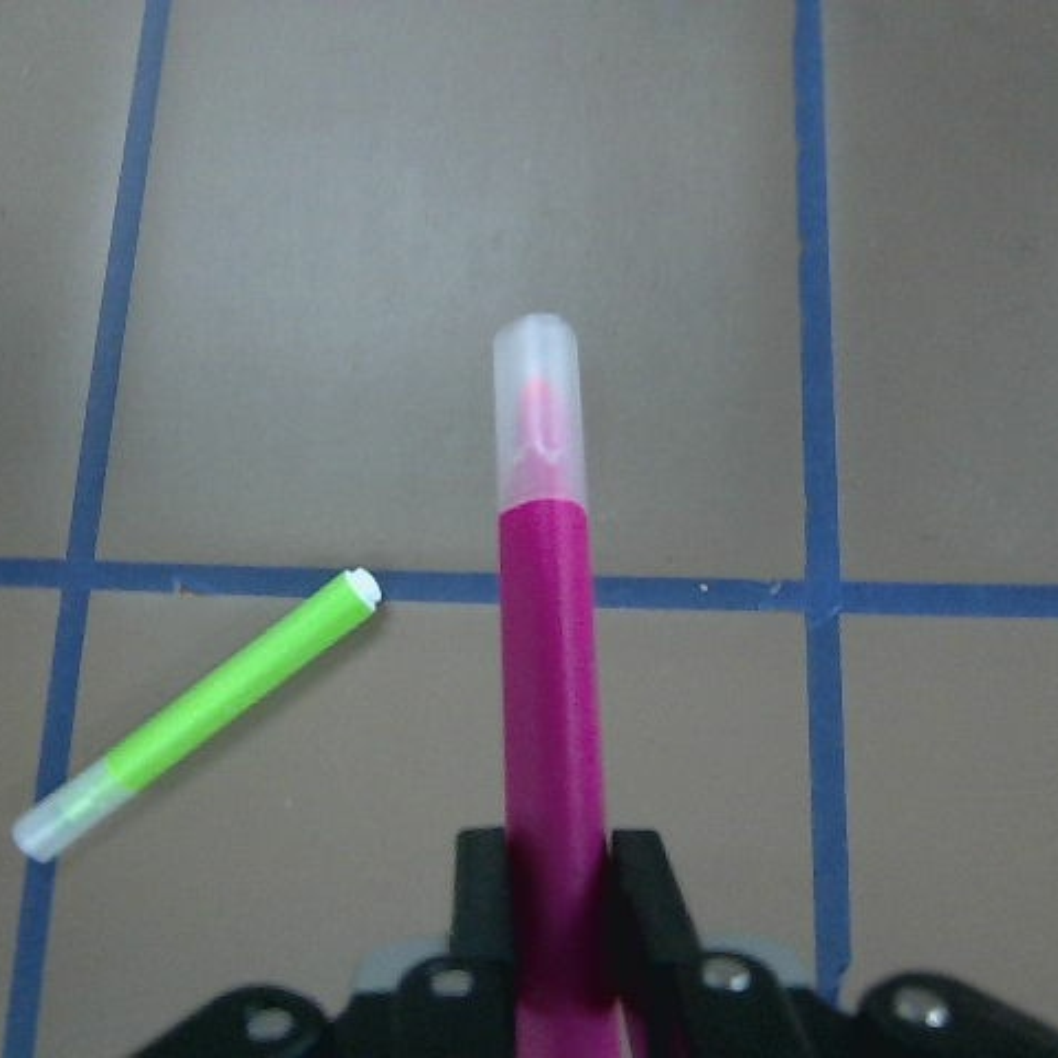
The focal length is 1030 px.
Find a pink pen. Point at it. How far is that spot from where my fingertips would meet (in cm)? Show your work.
Where the fingertips would meet: at (558, 898), depth ~ 16.0 cm
Pink pen: at (545, 545), depth ~ 16.7 cm
Forward = object depth - fingertip depth = 16.7 - 16.0 = 0.7 cm
Right of the fingertips ~ -0.2 cm
Down from the fingertips ~ -5.5 cm
Distance = sqrt(forward**2 + right**2 + down**2) = sqrt(0.7**2 + (-0.2)**2 + (-5.5)**2) = 5.5 cm
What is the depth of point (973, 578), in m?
0.307
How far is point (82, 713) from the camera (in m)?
0.330
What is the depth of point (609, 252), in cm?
34.6
